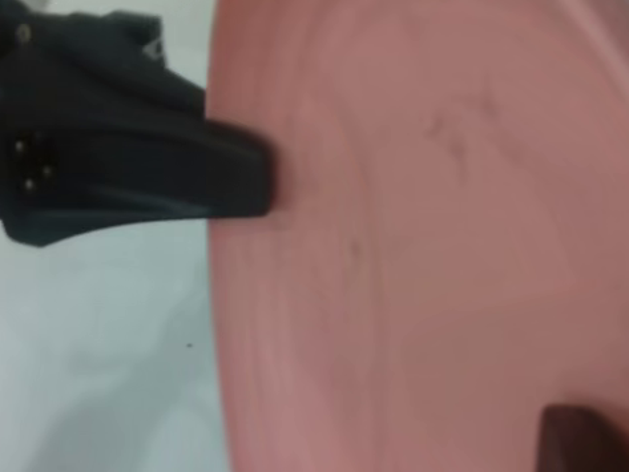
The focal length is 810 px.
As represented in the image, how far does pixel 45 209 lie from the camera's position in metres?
0.22

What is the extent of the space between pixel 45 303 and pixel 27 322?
0.03 m

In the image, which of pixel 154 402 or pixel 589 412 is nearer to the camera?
pixel 589 412

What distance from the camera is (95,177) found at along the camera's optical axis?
22.1 centimetres

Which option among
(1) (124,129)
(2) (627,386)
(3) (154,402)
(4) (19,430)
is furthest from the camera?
(4) (19,430)

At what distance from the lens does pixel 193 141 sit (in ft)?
0.70

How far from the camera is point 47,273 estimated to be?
65.2 centimetres

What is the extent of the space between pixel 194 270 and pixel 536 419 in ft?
1.36

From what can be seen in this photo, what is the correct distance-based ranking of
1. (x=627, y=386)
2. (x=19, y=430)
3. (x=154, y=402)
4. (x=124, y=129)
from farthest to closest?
1. (x=19, y=430)
2. (x=154, y=402)
3. (x=124, y=129)
4. (x=627, y=386)

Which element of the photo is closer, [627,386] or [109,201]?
[627,386]

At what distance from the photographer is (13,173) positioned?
0.22 metres

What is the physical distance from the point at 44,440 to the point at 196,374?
16.0 centimetres

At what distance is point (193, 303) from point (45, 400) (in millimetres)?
161

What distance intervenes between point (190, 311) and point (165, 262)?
5.0 cm

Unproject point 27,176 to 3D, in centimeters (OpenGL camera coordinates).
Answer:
(-7.7, 1.6, -22.1)

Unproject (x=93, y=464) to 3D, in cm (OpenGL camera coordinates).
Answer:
(-14.6, -15.2, -53.5)

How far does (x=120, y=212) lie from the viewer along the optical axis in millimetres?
225

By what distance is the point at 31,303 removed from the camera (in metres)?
0.66

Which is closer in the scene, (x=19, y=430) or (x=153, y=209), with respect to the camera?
(x=153, y=209)

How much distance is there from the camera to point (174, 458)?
19.13 inches

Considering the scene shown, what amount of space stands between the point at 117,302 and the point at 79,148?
37.2cm

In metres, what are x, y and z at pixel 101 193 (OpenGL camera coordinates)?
(-0.058, 0.011, -0.222)

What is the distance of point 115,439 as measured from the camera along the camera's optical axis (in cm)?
52.9
